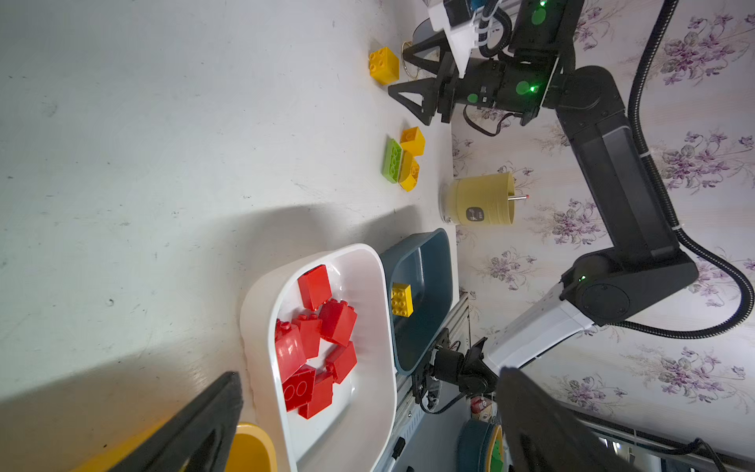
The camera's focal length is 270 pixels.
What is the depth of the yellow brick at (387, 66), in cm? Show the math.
Actual span ≈ 5.0 cm
Endpoints: (368, 66), (399, 66)
Span in the image = 399 - 368 = 31 px
Distance from the camera = focal length * actual span / span in the image = 270 * 5.0 / 31 = 43.5 cm
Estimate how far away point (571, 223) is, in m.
0.700
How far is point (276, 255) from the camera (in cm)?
27.6
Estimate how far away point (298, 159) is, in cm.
30.0
